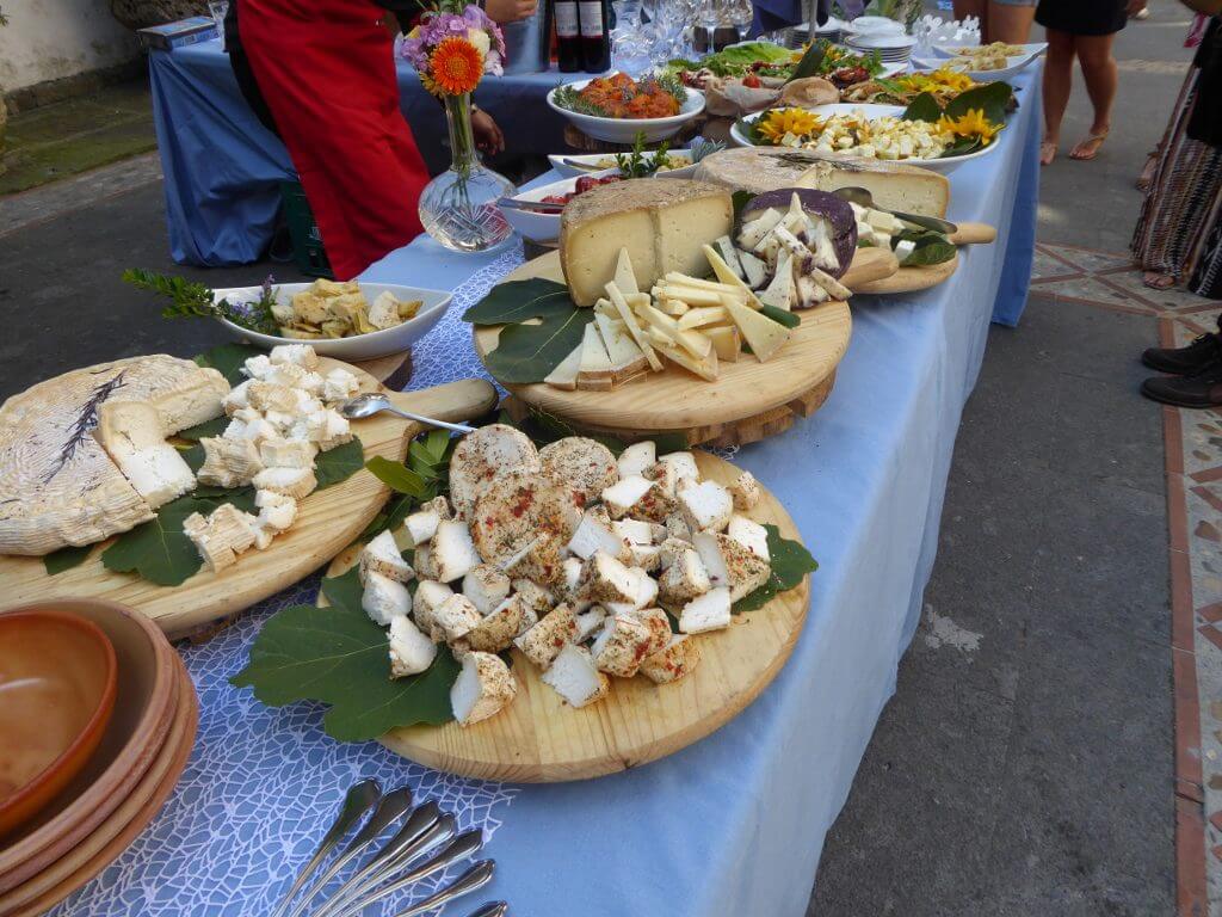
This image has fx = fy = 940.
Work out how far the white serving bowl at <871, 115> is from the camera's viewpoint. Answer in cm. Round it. 155 cm
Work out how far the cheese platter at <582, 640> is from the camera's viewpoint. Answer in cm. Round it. 67 cm
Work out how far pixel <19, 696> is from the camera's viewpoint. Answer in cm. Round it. 60 cm
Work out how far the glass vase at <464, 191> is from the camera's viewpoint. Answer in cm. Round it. 127 cm
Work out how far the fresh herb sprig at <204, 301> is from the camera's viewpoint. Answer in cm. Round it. 96 cm
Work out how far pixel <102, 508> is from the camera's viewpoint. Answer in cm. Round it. 73 cm
